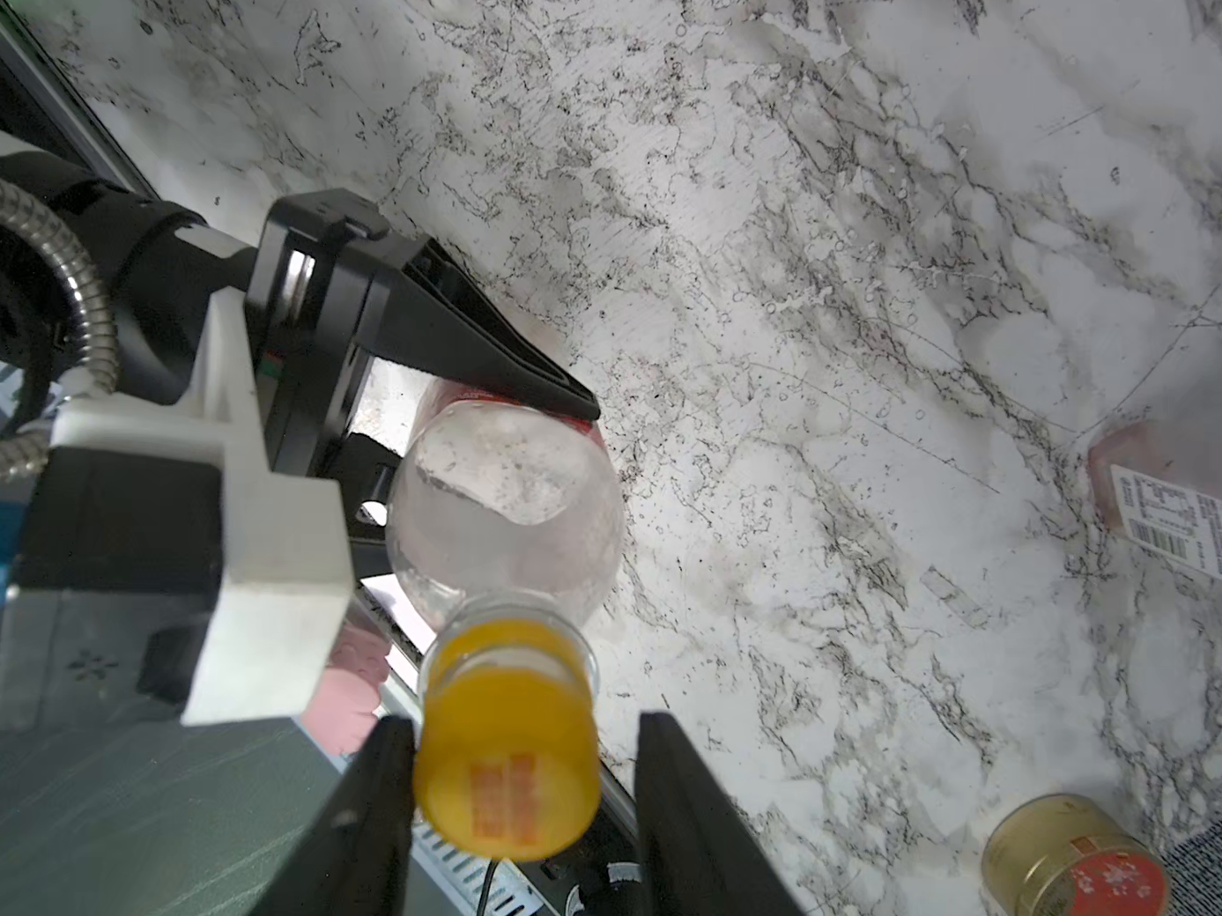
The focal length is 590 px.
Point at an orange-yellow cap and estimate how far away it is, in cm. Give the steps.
Pixel: (505, 762)
Edge pixels: (420, 738), (596, 738)
Apparent size = 596 - 420 = 176 px
Actual size ≈ 2.5 cm
Depth = focal length * actual size / apparent size = 590 * 2.5 / 176 = 8.4 cm
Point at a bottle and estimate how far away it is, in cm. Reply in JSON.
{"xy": [1203, 483], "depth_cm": 29.8}
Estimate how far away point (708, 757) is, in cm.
38.5
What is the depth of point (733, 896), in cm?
6.1
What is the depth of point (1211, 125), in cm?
31.6
